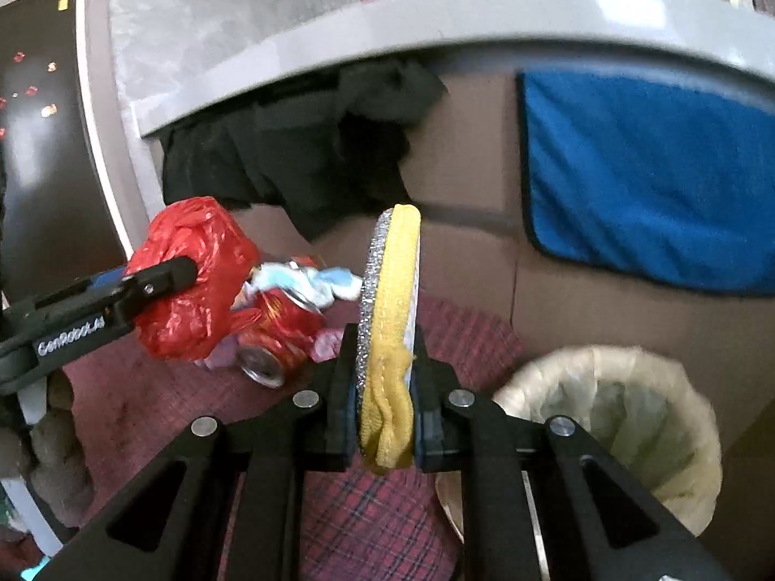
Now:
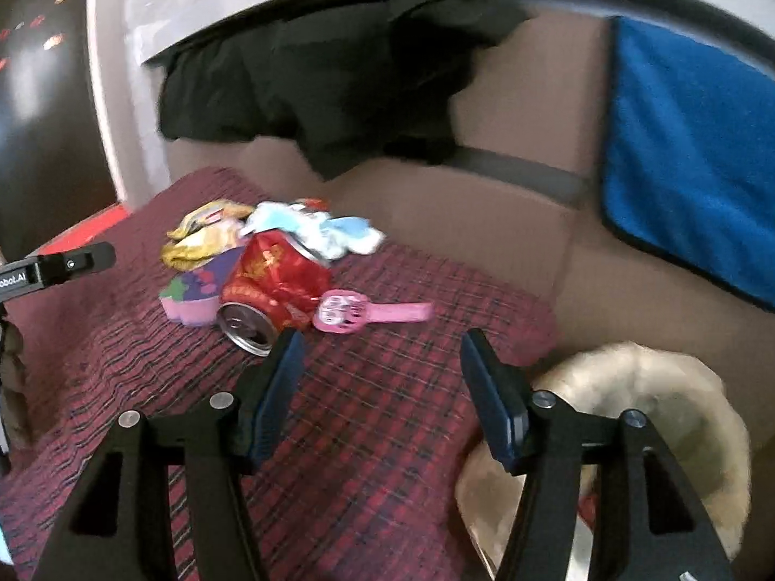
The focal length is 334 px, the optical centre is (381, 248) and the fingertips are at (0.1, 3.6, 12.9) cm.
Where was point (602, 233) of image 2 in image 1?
[541, 257]
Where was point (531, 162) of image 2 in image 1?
[470, 206]
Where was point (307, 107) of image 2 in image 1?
[287, 185]
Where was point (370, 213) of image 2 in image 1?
[350, 264]
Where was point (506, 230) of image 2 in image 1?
[461, 265]
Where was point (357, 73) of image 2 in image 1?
[322, 152]
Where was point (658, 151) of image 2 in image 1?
[572, 181]
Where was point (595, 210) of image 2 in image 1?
[528, 239]
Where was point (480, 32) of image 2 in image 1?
[401, 119]
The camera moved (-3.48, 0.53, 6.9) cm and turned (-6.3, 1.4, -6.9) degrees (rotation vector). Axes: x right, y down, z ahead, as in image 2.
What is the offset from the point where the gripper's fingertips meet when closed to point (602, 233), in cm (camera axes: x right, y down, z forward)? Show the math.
Match in image 1: (541, 257)
Lens distortion: too large to triangulate
Estimated depth ~ 22.9 cm
Right of the camera ~ 18.1 cm
Down from the camera ~ -1.2 cm
From the fingertips = (right, down, depth) - fingertips = (18.1, -1.2, 22.9) - (0.1, 3.6, 12.9) = (18.0, -4.8, 10.0) cm
If I closed now, would that point be between the fingertips? no
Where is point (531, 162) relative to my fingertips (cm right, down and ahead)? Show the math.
Match in image 1: (470, 206)
Lens distortion: too large to triangulate
Estimated depth ~ 24.5 cm
Right of the camera ~ 12.2 cm
Down from the camera ~ -7.0 cm
From the fingertips = (right, down, depth) - fingertips = (12.2, -7.0, 24.5) - (0.1, 3.6, 12.9) = (12.1, -10.6, 11.6) cm
If I closed now, would that point be between the fingertips? no
